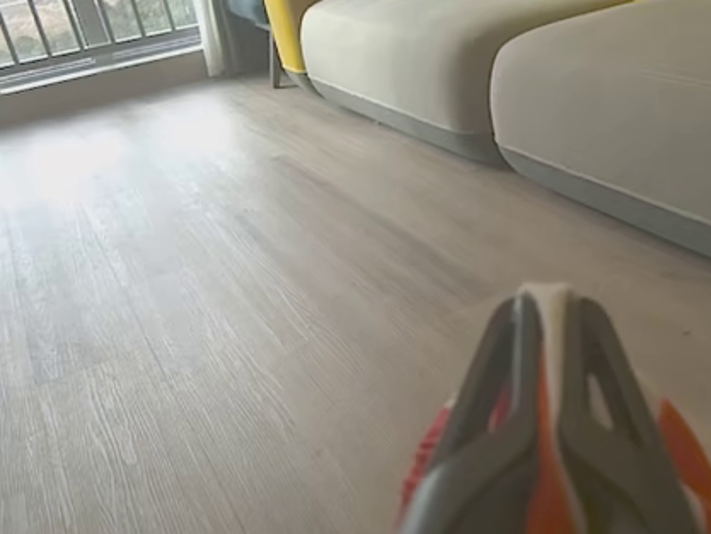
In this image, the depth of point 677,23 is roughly 1.48 m.
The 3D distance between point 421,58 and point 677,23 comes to 0.74 m.
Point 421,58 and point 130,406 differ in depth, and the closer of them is point 130,406.
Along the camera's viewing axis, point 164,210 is 2.28 m out.
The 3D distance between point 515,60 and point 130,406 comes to 0.96 m.
